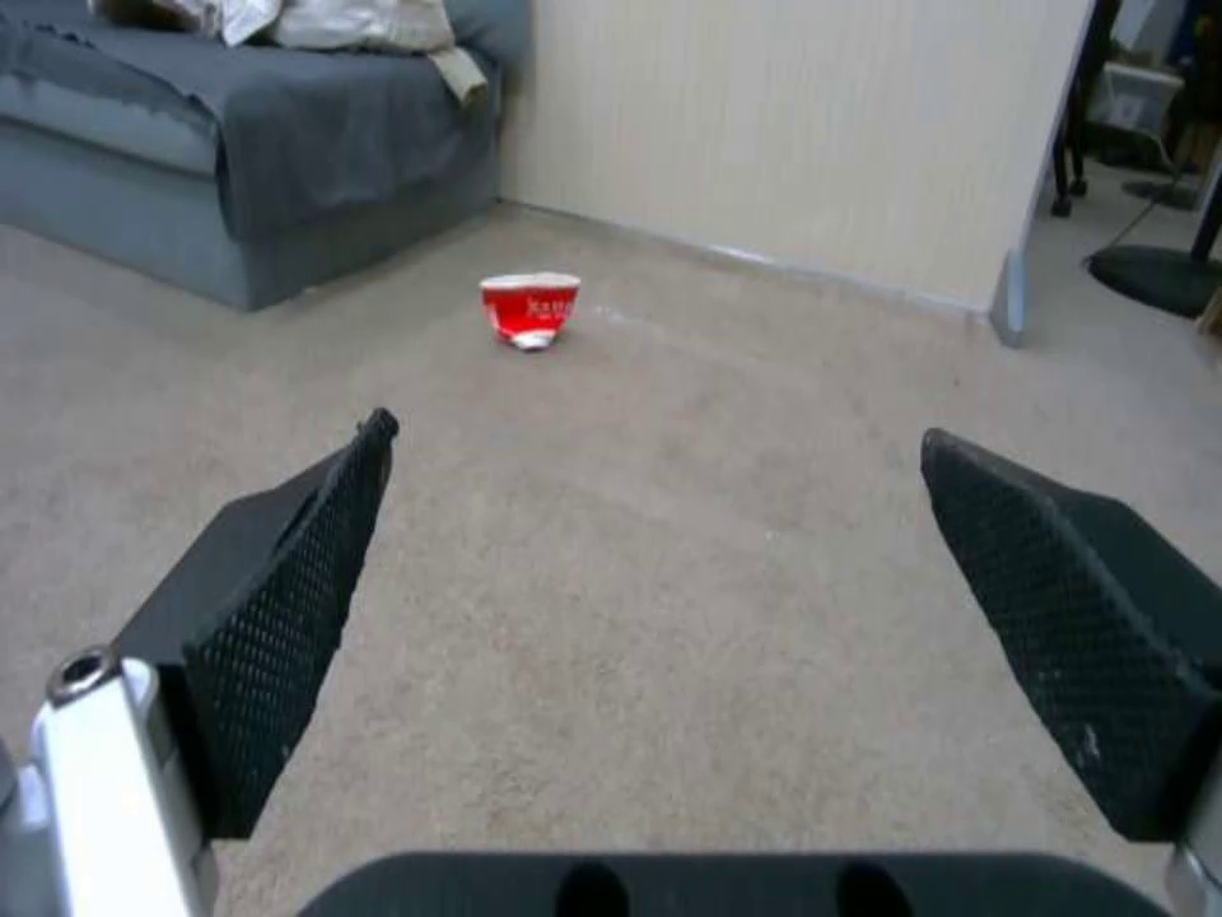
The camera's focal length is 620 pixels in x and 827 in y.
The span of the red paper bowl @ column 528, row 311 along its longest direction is 14 cm.
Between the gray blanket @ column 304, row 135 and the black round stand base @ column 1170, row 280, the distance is 192 cm.
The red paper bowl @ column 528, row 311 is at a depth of 99 cm.
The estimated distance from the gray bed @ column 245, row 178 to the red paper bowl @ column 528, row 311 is 44 cm.
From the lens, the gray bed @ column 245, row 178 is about 92 cm away.
